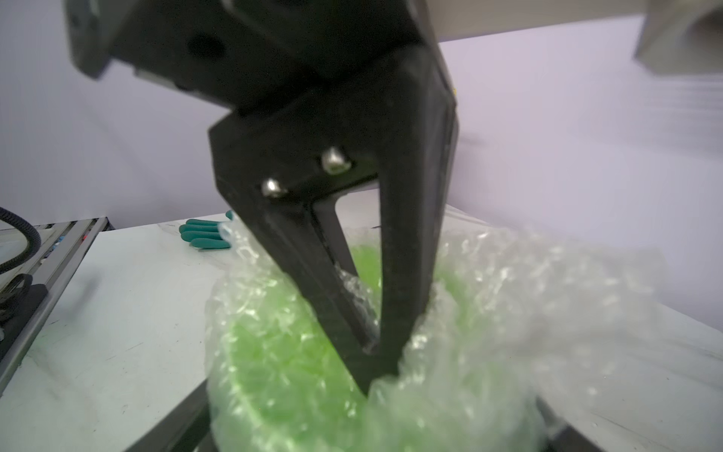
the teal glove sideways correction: 264 mm to the left
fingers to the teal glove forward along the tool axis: 305 mm
